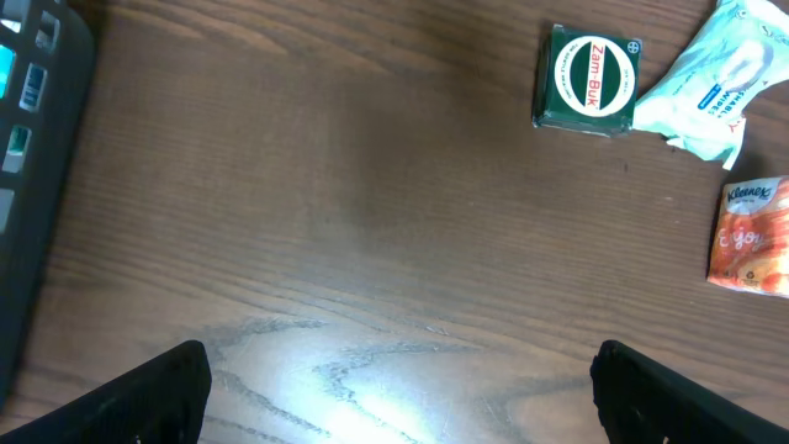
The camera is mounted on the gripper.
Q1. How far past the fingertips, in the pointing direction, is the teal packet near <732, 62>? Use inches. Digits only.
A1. 8.4

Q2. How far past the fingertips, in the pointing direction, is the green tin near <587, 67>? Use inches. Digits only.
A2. 8.4

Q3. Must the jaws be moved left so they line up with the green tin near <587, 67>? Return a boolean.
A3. False

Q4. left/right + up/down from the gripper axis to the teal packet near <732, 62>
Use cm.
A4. 22.3 to the right / 5.2 up

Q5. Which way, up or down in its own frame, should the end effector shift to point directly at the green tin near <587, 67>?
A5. up

